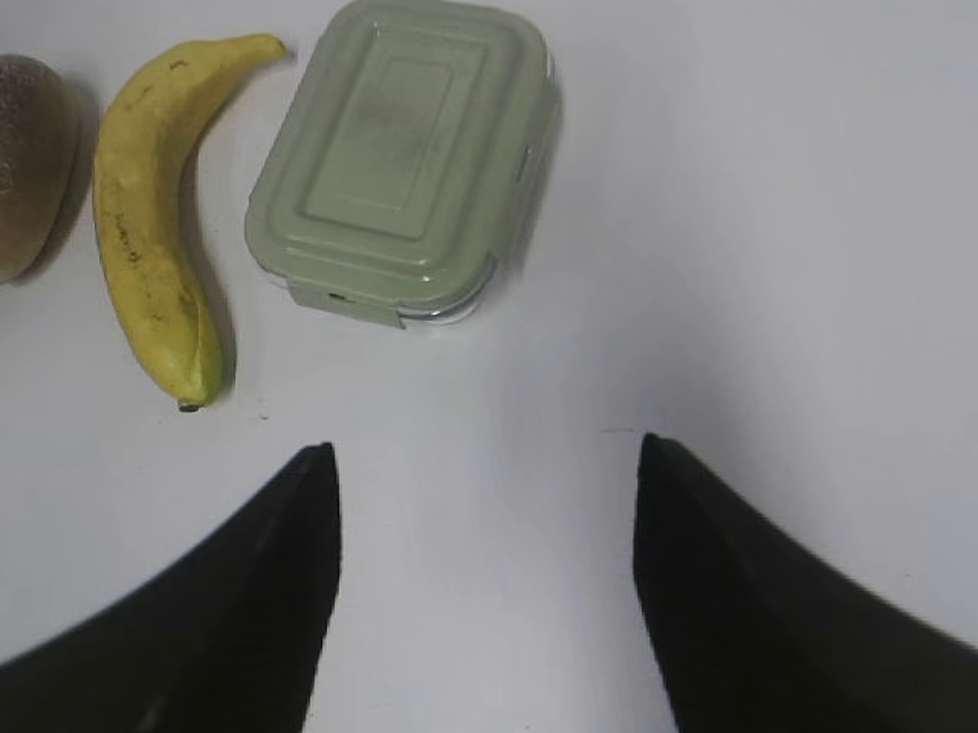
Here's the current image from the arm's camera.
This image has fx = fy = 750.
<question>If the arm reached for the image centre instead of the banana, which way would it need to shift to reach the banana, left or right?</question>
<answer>left</answer>
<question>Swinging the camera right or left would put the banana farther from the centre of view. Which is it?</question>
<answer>right</answer>
